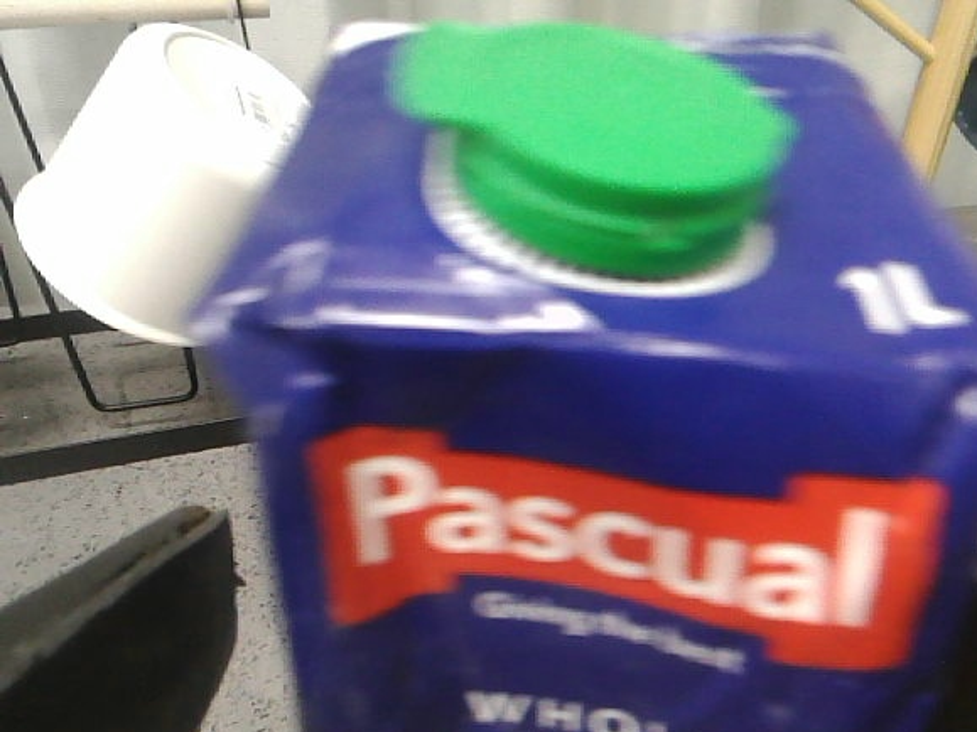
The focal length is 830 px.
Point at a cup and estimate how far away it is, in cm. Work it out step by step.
Location: (129, 223)
Endpoints: (86, 311), (217, 38)
Span in pixels = √((217 - 86)² + (311 - 38)²) = 303 px
True span ≈ 11.0 cm
Depth = focal length × true span / span in pixels = 830 × 11.0 / 303 = 30.1 cm
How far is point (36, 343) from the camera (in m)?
0.428
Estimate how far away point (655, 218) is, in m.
0.065
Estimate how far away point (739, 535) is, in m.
0.067
